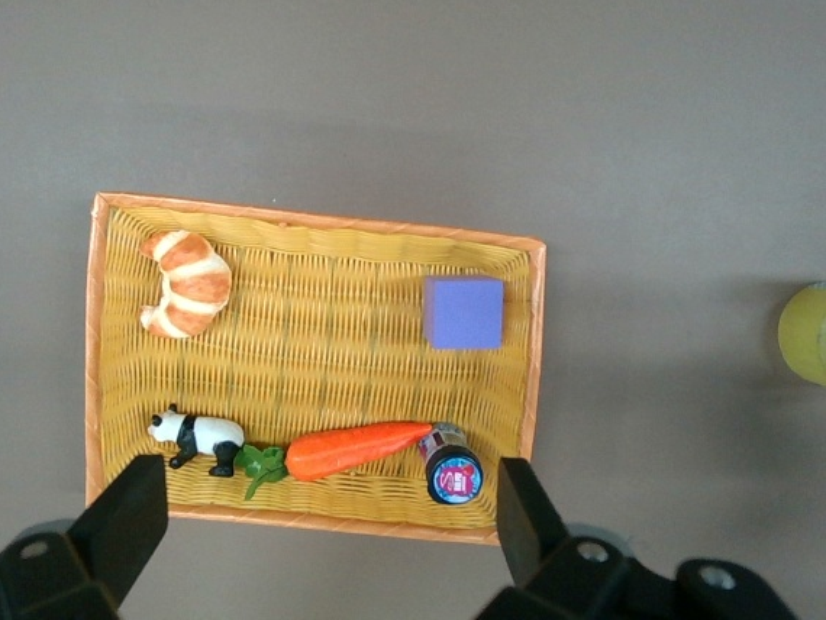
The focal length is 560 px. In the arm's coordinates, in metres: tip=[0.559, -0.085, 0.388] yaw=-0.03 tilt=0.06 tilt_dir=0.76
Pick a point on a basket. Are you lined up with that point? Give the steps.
Basket: at (315, 345)
Going straight down, the gripper lands at: (341, 323)
Offset right in the image ≈ -0.026 m
Offset up in the image ≈ -0.021 m
Image right, in the arm's axes = (cos(yaw), sin(yaw)) = (cos(-0.03), sin(-0.03)) = (1.000, -0.030)
Image up, in the arm's axes = (-sin(yaw), cos(yaw)) = (0.030, 1.000)
Move = offset right · image right + offset up · image up = -0.026 · (1.000, -0.030) + (-0.021) · (0.030, 1.000) = (-0.027, -0.020) m
Target = tip + move = (0.559, -0.085) + (-0.027, -0.020) = (0.532, -0.105) m
Distance to move = √((-0.027)² + (-0.020)²) = 0.034 m
Lined up (within 0.02 m)? 0.034 ≥ 0.02, so no
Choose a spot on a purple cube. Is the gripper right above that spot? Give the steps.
Purple cube: at (464, 304)
Going straight down, the gripper lands at: (341, 323)
Offset right in the image ≈ 0.107 m
Offset up in the image ≈ 0.022 m
Image right, in the arm's axes = (cos(yaw), sin(yaw)) = (cos(-0.03), sin(-0.03)) = (1.000, -0.030)
Image up, in the arm's axes = (-sin(yaw), cos(yaw)) = (0.030, 1.000)
Move = offset right · image right + offset up · image up = 0.107 · (1.000, -0.030) + 0.022 · (0.030, 1.000) = (0.108, 0.019) m
Target = tip + move = (0.559, -0.085) + (0.108, 0.019) = (0.667, -0.066) m
Distance to move = √(0.108² + 0.019²) = 0.110 m
Lined up (within 0.02 m)? 0.110 ≥ 0.02, so no
